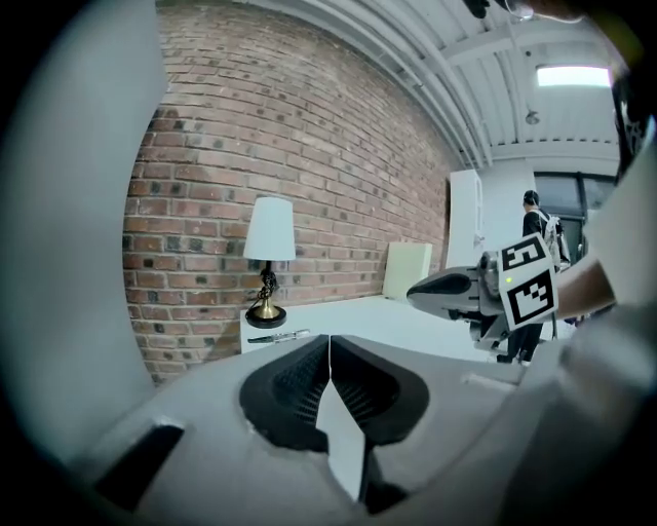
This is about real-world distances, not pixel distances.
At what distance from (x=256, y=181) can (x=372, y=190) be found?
0.572 meters

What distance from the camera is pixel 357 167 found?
0.702m

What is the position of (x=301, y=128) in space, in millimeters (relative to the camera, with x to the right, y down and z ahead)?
(-113, -544, 527)

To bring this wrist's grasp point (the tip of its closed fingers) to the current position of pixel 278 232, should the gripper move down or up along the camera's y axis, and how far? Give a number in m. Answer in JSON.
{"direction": "up", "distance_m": 0.128}

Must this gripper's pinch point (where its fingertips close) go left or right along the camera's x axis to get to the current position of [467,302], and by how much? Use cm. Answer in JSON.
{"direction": "right", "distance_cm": 15.9}

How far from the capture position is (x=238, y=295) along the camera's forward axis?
1.654 feet

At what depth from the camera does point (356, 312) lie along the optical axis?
2.031 feet

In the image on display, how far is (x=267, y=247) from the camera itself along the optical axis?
40.0 centimetres

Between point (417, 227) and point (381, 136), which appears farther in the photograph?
point (417, 227)

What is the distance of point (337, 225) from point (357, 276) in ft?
0.944

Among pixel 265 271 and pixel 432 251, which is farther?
pixel 432 251

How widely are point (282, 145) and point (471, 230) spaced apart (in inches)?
65.49

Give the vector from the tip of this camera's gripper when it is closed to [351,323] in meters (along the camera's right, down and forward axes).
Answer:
(0.074, 0.173, 0.417)

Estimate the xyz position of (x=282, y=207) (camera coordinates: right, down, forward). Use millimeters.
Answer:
(-129, -149, 415)

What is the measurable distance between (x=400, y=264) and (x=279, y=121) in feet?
2.904

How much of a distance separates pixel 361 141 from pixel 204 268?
0.917 meters

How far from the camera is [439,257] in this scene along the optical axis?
1.394 meters

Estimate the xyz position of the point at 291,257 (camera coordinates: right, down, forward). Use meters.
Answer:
(-0.110, -0.007, 0.447)

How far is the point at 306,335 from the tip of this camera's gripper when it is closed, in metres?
0.362

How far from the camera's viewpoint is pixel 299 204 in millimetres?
579

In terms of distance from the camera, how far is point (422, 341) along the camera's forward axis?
0.416 meters

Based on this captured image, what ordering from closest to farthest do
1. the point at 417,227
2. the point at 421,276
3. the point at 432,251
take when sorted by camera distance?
the point at 421,276, the point at 417,227, the point at 432,251

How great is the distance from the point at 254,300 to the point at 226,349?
238 millimetres

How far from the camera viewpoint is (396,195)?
88.9cm

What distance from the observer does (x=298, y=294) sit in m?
0.626

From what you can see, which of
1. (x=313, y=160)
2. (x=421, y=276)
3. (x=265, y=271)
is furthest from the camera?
(x=421, y=276)
